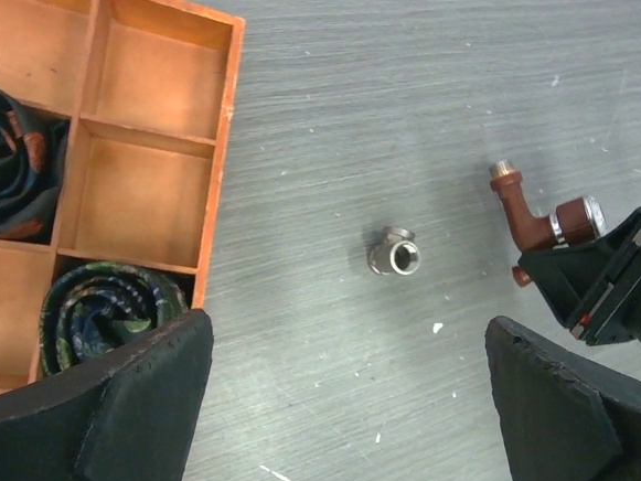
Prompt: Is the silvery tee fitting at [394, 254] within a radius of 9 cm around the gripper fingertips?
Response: No

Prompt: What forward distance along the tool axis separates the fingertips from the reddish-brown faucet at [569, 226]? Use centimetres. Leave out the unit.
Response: 18.2

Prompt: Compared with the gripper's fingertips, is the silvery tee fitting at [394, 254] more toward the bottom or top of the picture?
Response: Top

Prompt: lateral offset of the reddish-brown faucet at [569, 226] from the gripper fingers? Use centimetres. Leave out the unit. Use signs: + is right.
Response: 17.2

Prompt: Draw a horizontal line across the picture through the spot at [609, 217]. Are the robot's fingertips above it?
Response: No

